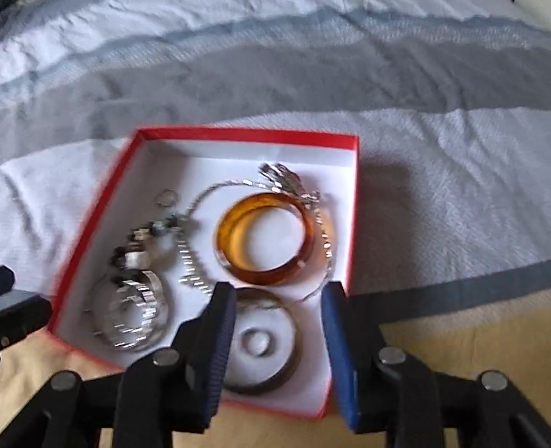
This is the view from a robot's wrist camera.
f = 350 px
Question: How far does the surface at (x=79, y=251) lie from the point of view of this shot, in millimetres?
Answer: Approx. 245 mm

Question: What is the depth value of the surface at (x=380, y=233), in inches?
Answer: Approx. 10.0 in

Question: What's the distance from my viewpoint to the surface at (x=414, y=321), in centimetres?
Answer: Approx. 21.6 cm

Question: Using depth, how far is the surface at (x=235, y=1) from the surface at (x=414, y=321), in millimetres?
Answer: Approx. 585 mm

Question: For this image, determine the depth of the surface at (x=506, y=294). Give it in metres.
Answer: Approx. 0.212 m

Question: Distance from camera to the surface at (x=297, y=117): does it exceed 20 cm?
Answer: Yes

